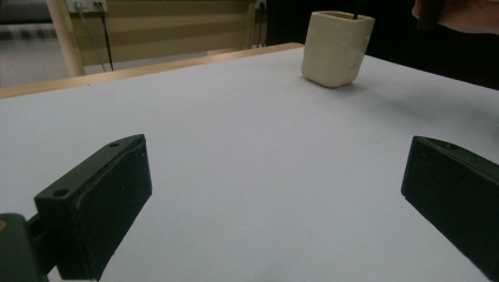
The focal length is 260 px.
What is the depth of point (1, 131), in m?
0.257
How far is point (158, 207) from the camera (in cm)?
19.9
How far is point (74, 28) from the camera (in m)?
1.277
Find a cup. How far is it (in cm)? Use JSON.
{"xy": [338, 34], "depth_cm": 38.2}
